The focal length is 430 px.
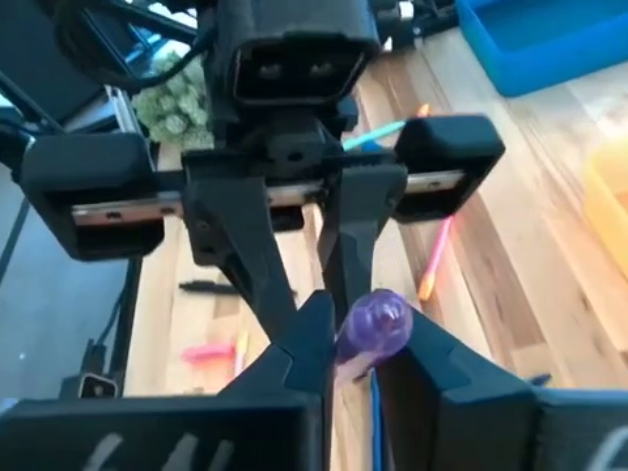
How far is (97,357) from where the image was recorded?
17.09 inches

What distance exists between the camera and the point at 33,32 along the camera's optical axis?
219.5 cm

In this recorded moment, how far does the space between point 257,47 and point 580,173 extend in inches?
15.47

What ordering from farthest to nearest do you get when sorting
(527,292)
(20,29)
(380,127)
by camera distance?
(20,29) → (380,127) → (527,292)

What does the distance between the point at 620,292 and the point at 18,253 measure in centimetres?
240.1

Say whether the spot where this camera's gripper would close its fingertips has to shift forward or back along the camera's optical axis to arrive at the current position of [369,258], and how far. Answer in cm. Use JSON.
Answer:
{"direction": "forward", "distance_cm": 5.0}

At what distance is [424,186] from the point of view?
0.666ft

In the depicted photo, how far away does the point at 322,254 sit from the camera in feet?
0.601

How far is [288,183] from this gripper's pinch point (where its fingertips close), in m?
0.085

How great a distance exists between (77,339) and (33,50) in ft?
5.384

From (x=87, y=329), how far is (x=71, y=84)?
1569mm

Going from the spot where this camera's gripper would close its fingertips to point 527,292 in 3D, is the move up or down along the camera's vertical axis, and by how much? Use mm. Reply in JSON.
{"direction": "down", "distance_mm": 30}

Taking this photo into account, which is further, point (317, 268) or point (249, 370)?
point (317, 268)

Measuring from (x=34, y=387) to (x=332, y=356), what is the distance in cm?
187.5

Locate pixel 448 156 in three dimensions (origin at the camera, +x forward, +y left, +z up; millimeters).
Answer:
(177, -56, 33)

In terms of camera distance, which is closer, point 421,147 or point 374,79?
point 421,147

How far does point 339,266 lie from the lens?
6.28 inches

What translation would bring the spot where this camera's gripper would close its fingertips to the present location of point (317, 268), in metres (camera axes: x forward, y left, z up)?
(0.336, 0.008, -0.016)

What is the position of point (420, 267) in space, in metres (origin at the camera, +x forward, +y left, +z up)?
(0.409, -0.103, -0.031)

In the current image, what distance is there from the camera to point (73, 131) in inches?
102.78

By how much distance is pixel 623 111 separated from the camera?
43.3cm

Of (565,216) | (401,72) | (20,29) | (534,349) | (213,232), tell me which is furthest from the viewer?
(20,29)

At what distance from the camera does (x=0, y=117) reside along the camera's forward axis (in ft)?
2.139

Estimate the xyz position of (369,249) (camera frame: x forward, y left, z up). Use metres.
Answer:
(0.160, -0.021, -0.005)

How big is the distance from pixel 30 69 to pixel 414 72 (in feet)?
8.286

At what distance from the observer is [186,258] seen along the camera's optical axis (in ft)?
1.683

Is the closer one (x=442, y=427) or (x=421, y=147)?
(x=442, y=427)
